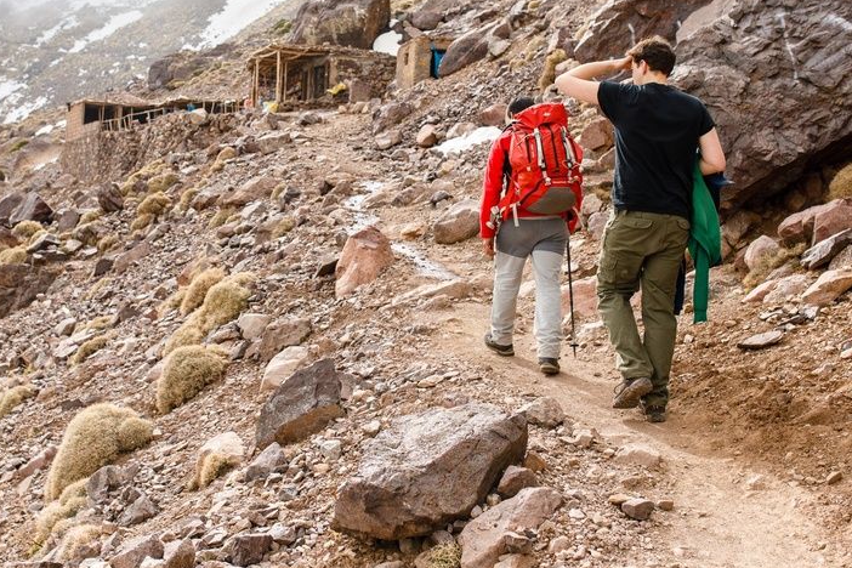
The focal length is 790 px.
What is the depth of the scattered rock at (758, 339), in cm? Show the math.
Edges: (737, 346), (784, 335)
True size ≈ 36.4 cm
Size in the image = √((784 − 737)² + (346 − 335)²) = 48 px
Distance from the camera = focal length × true size / size in the image = 790 × 36.4 / 48 = 599.1 cm
